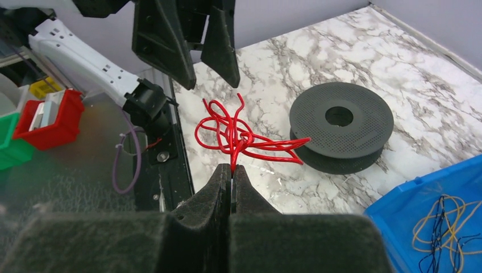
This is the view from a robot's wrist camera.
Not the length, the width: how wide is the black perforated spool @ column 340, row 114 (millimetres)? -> Around 189 millimetres across.
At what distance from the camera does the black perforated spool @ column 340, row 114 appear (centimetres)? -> It's about 53.1 centimetres away.
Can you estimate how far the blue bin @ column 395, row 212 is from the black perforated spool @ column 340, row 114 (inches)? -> 8.6 inches or so.
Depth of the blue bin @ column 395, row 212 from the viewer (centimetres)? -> 42.9 centimetres from the camera.
